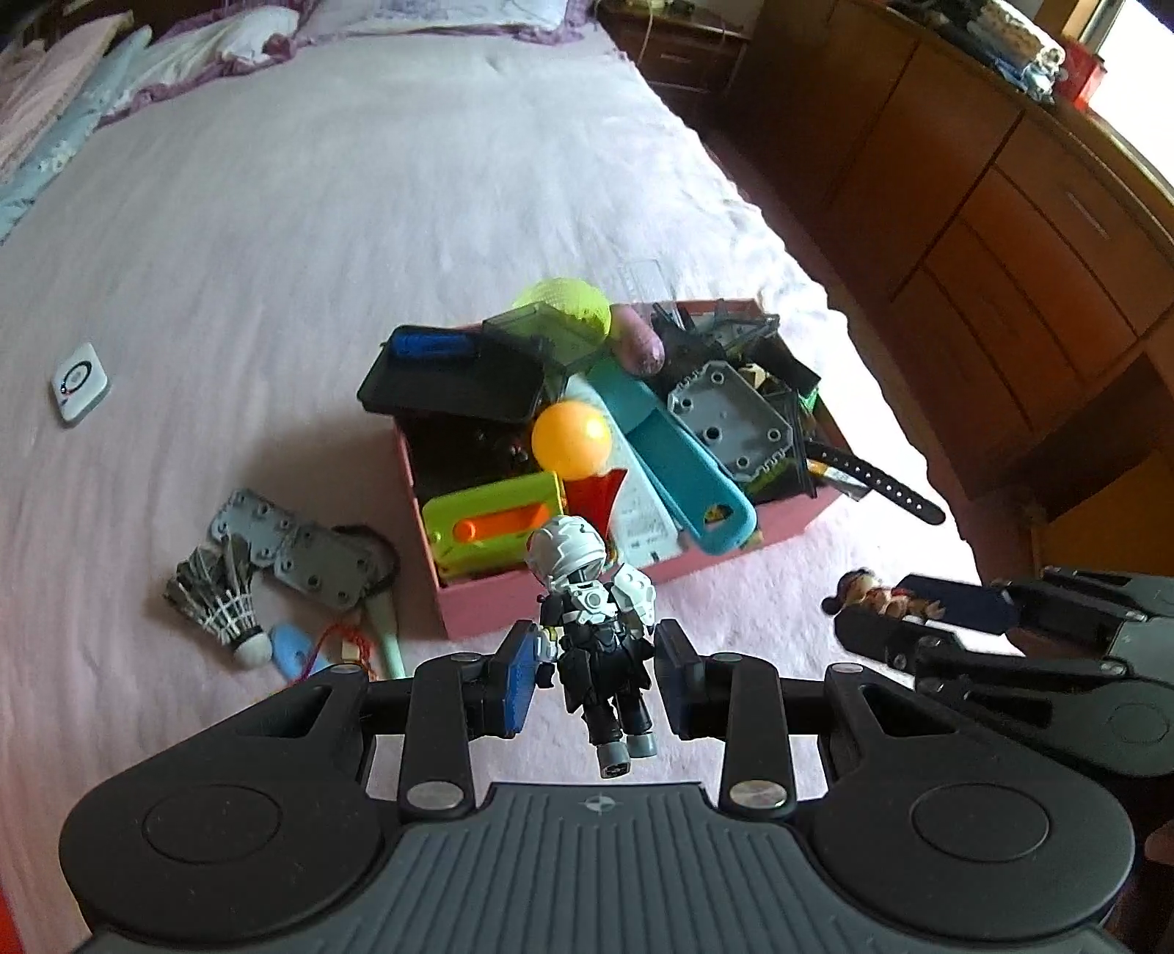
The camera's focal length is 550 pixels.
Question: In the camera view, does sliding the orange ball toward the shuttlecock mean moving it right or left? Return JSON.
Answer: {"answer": "left"}

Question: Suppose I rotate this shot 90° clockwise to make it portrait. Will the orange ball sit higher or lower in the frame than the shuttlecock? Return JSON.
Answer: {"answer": "lower"}

